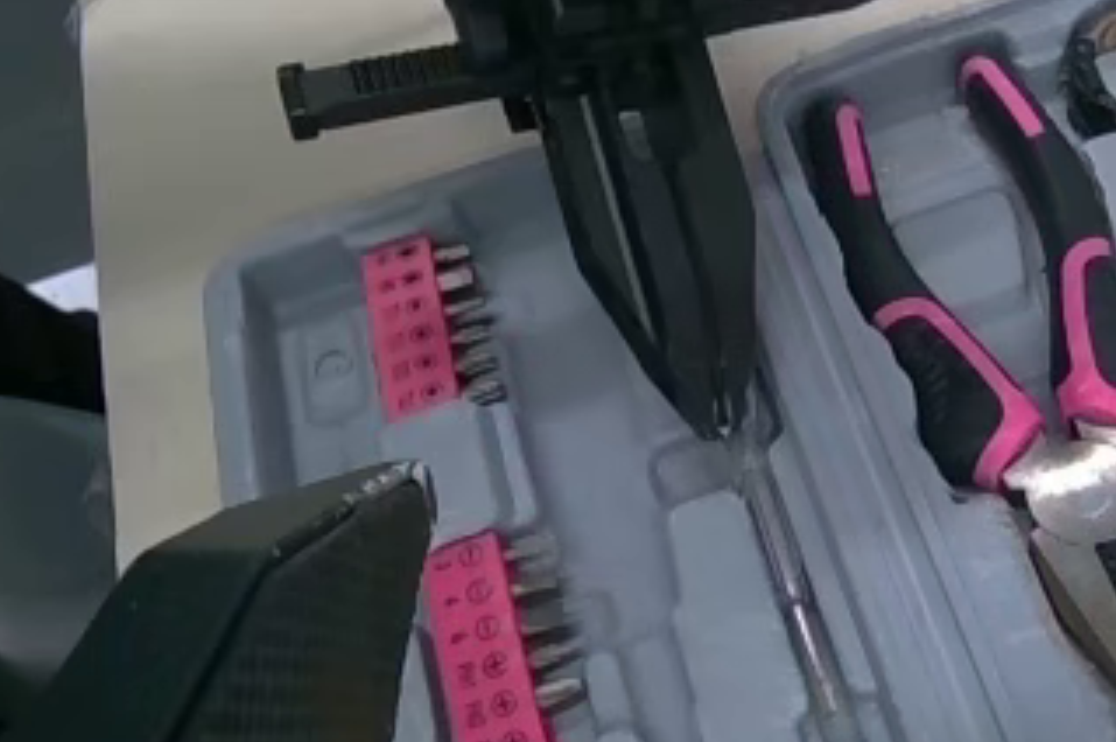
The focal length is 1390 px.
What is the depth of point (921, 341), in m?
0.275
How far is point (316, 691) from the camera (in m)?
0.078
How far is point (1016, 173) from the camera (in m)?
0.299
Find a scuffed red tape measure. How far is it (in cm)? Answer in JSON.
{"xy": [484, 673], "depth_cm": 25.1}
